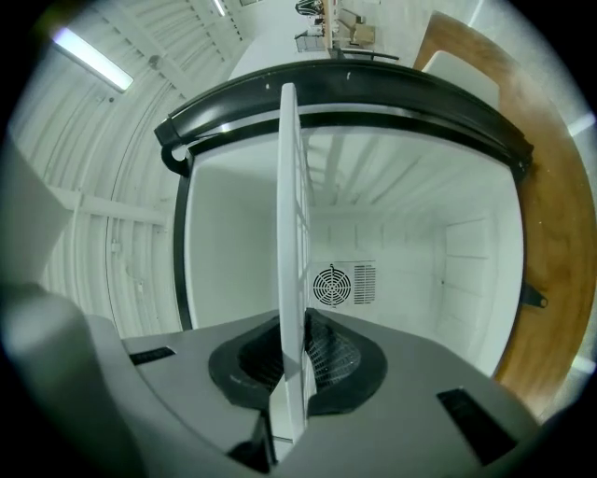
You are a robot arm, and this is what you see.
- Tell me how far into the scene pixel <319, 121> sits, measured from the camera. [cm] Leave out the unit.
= 9.1
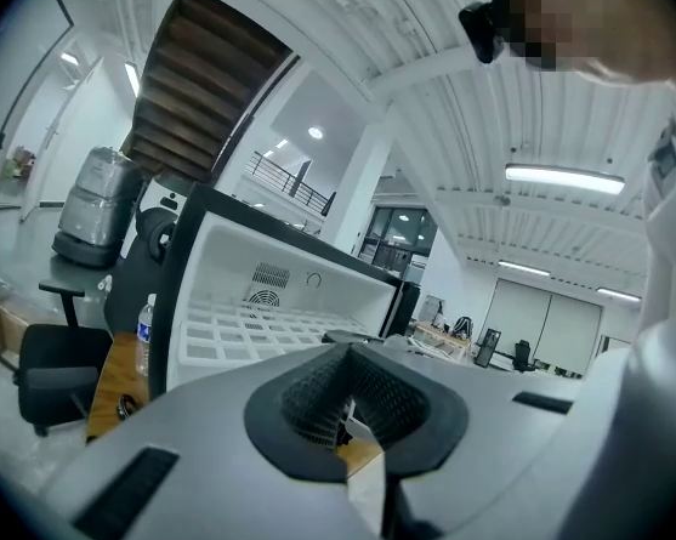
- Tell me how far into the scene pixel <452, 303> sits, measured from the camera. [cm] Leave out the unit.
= 527.6
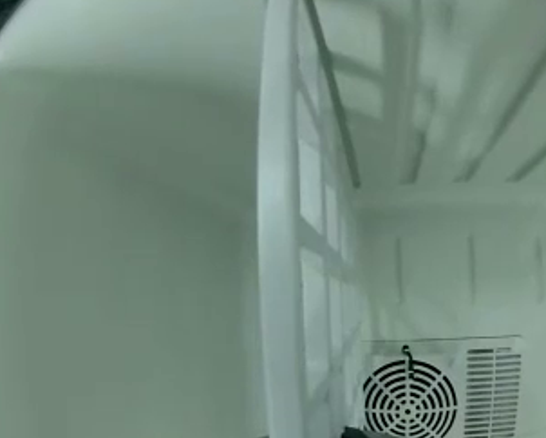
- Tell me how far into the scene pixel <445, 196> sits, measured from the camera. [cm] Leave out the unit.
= 18.9
